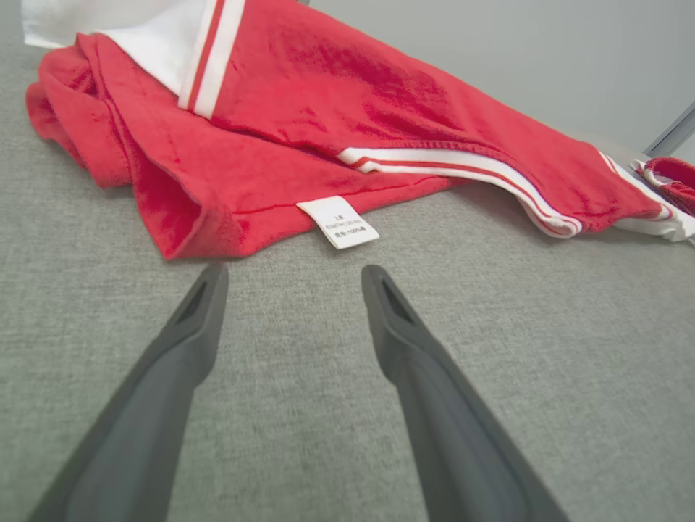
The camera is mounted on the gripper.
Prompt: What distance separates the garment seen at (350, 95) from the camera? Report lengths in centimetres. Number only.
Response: 20.0

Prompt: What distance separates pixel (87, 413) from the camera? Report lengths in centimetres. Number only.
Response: 8.8

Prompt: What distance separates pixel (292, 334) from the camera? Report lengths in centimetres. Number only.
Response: 12.4

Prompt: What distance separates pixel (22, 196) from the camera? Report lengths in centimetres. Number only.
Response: 12.1

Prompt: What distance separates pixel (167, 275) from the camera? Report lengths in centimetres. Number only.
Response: 12.2

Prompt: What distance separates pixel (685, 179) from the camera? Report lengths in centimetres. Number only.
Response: 38.1

